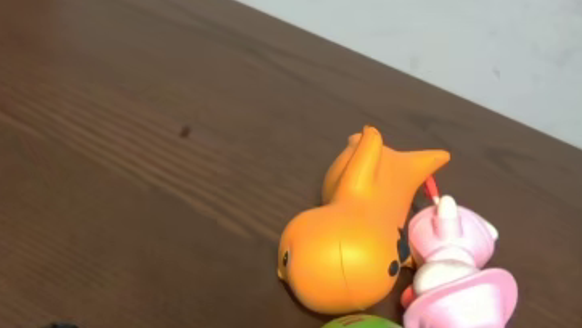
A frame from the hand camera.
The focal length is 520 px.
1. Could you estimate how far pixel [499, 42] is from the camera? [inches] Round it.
About 22in from the camera.
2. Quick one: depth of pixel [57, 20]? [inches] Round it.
It's 20in away.
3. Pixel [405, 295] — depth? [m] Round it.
I'd estimate 0.30m.
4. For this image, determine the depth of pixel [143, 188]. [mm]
354mm, roughly.
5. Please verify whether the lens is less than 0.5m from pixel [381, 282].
Yes
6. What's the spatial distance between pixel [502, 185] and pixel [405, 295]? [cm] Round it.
The distance is about 22cm.
